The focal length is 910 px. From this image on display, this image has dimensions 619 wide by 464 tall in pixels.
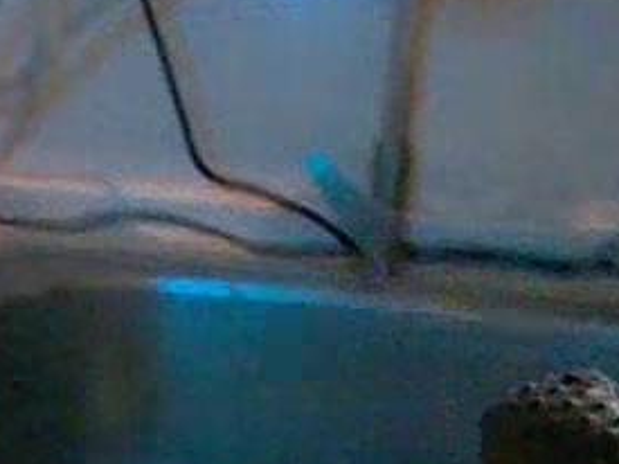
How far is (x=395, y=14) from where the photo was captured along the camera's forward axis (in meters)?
0.60

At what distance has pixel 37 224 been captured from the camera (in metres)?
0.68

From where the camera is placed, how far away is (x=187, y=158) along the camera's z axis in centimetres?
66.7

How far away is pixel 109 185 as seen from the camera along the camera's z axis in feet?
2.22

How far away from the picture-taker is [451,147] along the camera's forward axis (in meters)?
0.66

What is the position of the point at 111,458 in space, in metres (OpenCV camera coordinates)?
(-0.131, 0.150, 0.583)

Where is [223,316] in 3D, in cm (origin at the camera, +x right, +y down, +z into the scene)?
(-5.5, 5.4, 58.4)

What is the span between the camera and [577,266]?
0.66m

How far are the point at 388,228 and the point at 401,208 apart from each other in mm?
38

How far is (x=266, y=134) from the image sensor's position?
64.7 cm

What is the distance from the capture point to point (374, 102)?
63.6cm

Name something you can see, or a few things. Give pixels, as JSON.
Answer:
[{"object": "sink", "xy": [291, 411]}]
